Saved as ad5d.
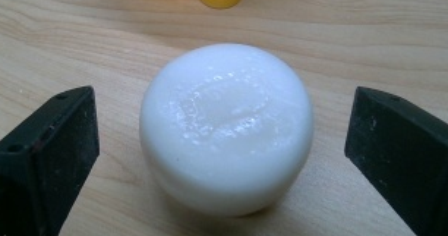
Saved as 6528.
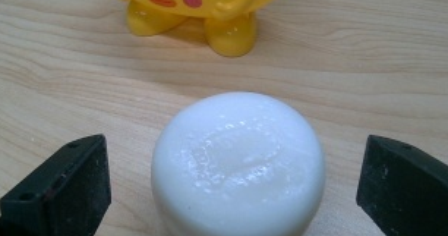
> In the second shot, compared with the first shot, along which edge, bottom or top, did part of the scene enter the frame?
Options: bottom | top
top
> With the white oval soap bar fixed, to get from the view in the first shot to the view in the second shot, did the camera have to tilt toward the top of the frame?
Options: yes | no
yes
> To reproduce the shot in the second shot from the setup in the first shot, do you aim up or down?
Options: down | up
up
